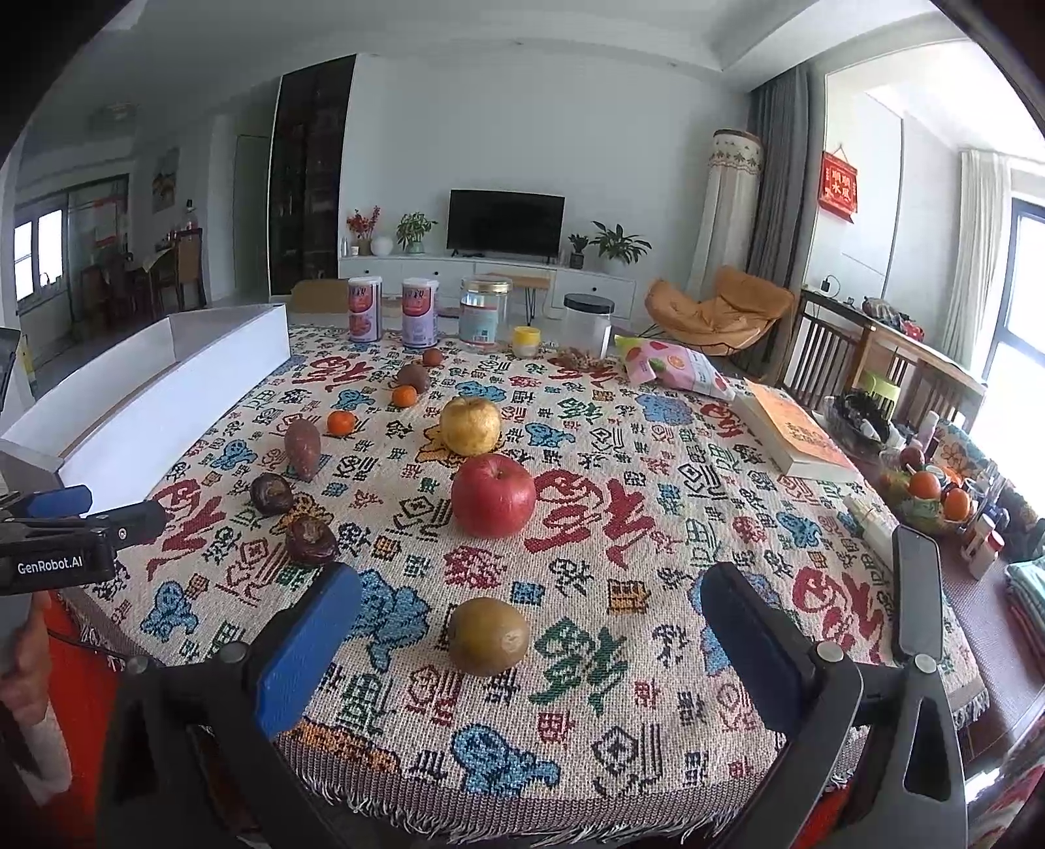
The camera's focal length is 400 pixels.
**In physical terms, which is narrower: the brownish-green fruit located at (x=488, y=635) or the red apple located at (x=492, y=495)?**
The brownish-green fruit

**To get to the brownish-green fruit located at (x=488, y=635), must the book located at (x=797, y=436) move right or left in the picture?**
Left

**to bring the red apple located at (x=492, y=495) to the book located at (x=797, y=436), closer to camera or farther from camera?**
Farther

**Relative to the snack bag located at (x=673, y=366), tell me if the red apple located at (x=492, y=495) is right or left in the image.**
Left

